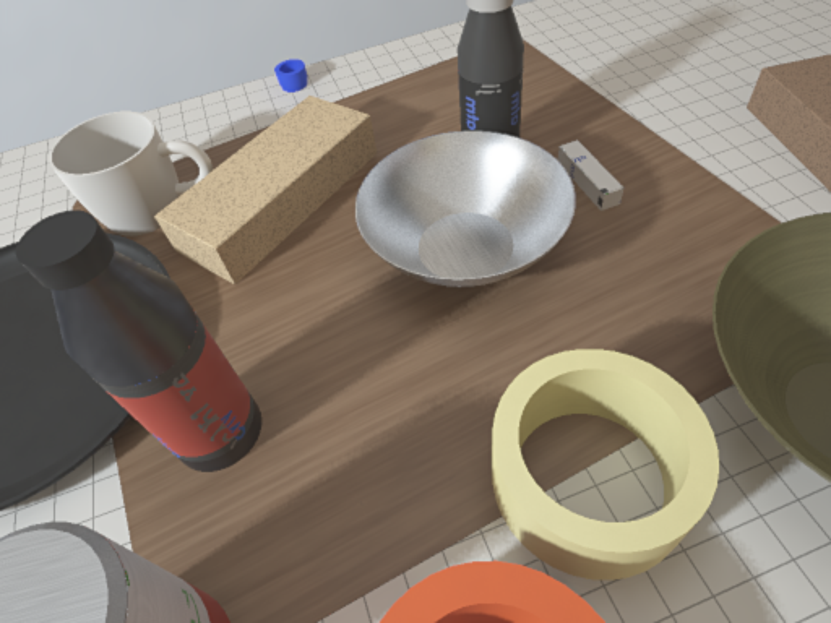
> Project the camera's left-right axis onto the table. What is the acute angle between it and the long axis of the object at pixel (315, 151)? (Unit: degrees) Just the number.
55
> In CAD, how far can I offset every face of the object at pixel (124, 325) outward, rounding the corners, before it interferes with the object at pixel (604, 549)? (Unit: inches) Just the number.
5.4
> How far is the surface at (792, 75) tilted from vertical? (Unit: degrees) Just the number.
90
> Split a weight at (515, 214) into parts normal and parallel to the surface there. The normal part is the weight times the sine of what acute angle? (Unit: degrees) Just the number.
46
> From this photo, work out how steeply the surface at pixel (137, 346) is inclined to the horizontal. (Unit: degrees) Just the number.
68
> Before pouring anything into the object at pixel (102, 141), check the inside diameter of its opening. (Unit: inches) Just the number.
2.9
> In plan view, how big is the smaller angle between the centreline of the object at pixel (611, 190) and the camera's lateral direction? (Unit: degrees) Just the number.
69
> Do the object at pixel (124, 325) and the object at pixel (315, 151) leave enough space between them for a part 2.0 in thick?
yes
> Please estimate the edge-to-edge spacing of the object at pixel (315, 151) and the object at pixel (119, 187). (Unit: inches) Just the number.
0.3
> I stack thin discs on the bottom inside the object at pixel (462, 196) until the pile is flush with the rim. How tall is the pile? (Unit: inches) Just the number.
1.8
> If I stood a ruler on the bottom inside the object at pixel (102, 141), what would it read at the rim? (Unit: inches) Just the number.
2.6
